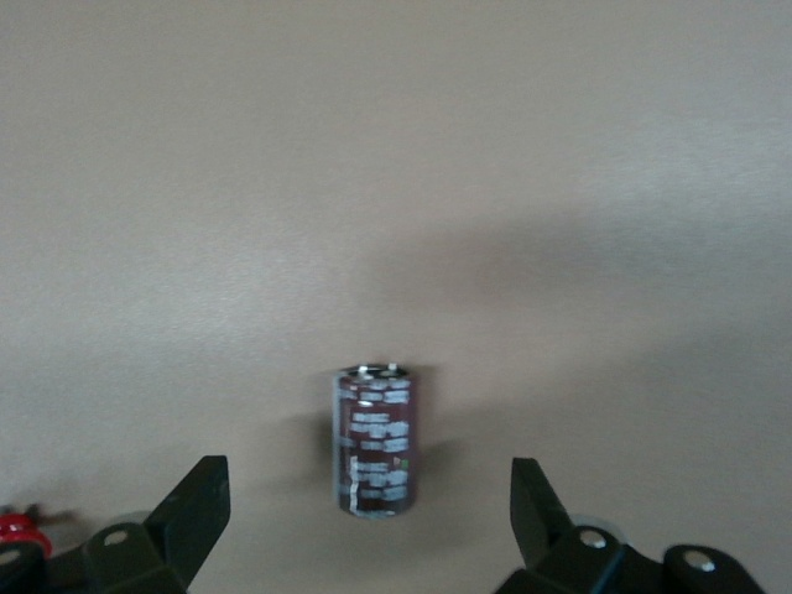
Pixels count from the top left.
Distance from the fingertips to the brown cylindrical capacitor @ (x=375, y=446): 18 mm.
